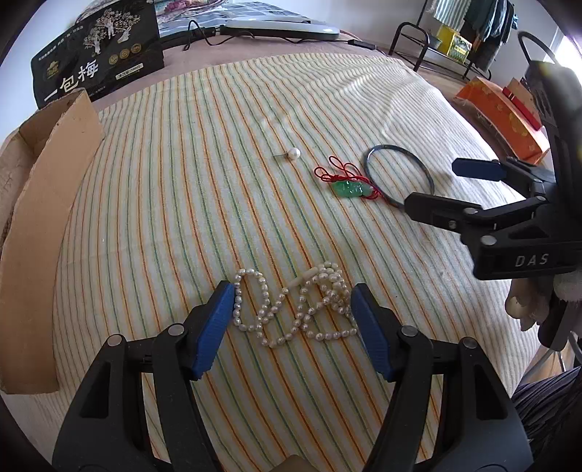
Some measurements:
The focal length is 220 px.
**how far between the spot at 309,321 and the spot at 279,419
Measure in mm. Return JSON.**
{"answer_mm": 58}

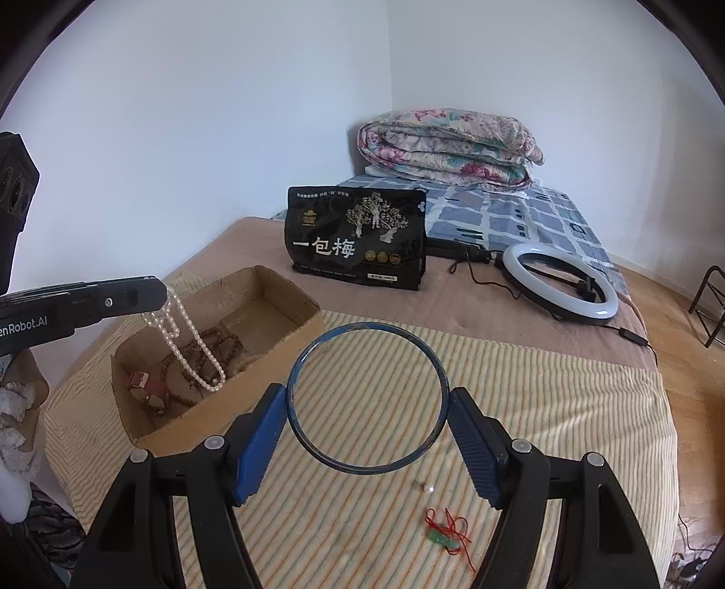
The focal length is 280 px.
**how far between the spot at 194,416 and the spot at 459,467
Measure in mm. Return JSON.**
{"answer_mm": 247}

